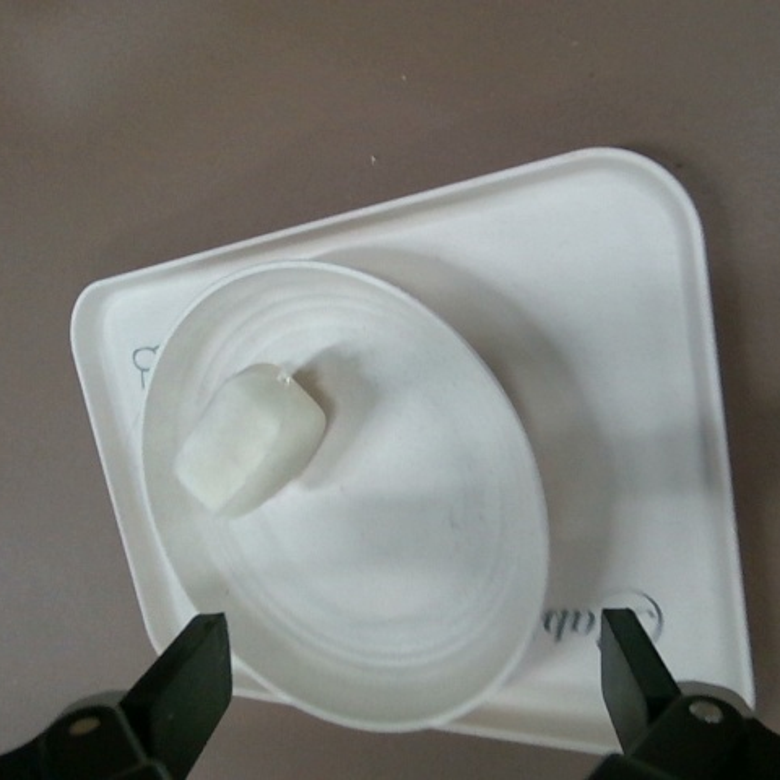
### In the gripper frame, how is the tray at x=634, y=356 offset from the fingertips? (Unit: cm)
right 7.2 centimetres, up 6.6 centimetres, forward 5.9 centimetres

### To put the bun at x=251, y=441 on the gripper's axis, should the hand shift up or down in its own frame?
up

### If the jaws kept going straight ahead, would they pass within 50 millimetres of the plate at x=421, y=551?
yes

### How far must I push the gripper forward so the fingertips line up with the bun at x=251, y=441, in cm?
8.6 centimetres

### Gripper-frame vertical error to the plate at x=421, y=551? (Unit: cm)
down 2.0 centimetres

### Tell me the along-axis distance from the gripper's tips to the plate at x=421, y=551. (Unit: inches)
4.0 inches

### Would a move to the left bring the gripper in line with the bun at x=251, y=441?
yes

